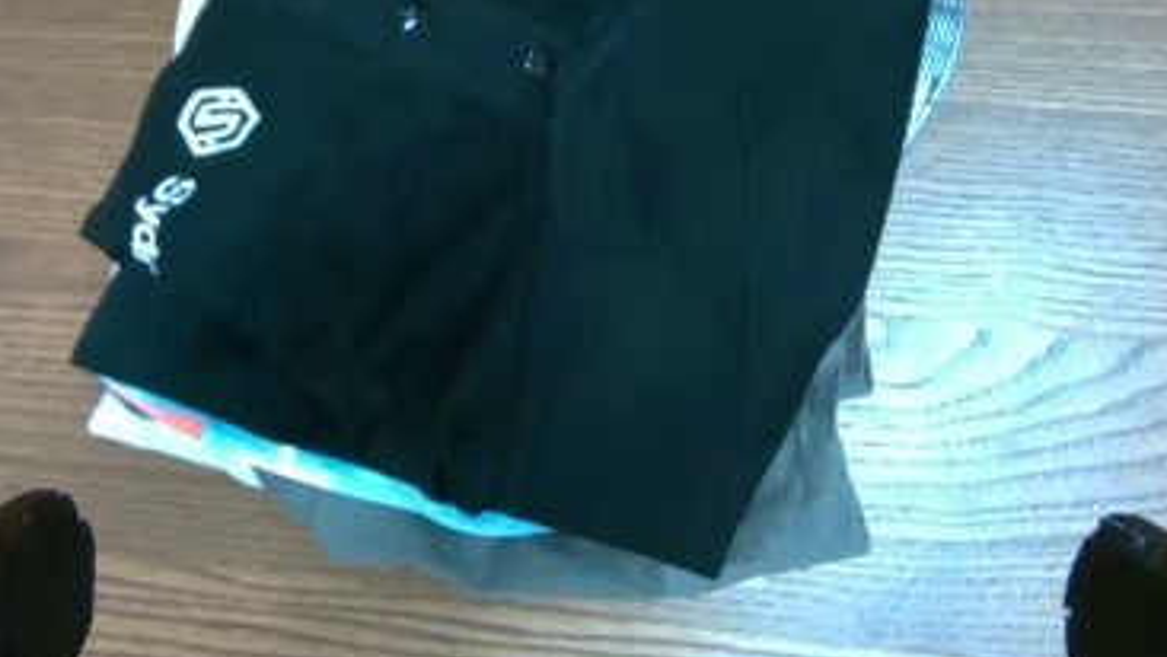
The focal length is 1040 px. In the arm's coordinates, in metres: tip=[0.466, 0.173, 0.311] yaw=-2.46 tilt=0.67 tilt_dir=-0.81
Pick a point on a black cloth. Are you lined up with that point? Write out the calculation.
Black cloth: pixel (502, 282)
Going straight down, the gripper lands at: (628, 457)
Error right in the image ≈ -0.034 m
Error up in the image ≈ 0.047 m
Image right, in the arm's axes = (cos(yaw), sin(yaw)) = (cos(-2.46), sin(-2.46)) = (-0.777, -0.630)
Image up, in the arm's axes = (-sin(yaw), cos(yaw)) = (0.630, -0.777)
Move = error right × image right + error up × image up = -0.034 × (-0.777, -0.630) + 0.047 × (0.630, -0.777) = (0.056, -0.015) m
Goal = tip + move = (0.466, 0.173) + (0.056, -0.015) = (0.522, 0.158) m
Distance to move = √(0.056² + (-0.015)²) = 0.058 m
Lined up (within 0.02 m)? 0.058 ≥ 0.02, so no
